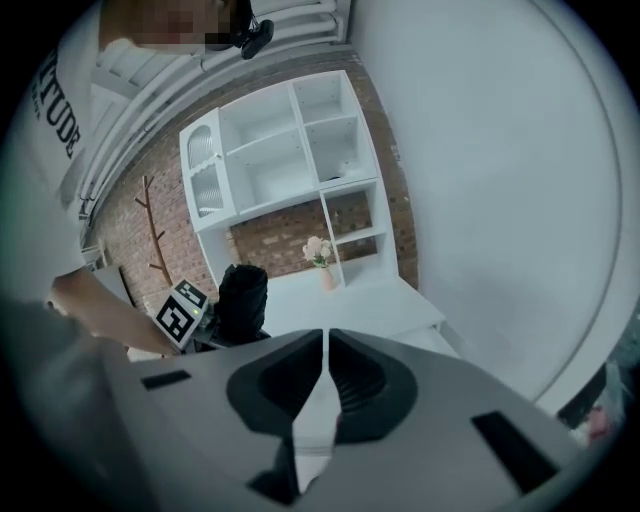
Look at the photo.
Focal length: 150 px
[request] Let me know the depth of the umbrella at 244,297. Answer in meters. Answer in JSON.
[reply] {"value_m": 0.20}
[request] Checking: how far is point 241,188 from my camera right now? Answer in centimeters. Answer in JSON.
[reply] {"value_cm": 70}
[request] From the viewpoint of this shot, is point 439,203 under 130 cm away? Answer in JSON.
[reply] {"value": true}
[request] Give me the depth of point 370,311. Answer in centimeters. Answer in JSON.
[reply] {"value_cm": 56}
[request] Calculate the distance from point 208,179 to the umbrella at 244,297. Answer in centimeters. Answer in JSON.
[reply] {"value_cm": 77}
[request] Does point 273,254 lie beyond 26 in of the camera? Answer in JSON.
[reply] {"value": true}
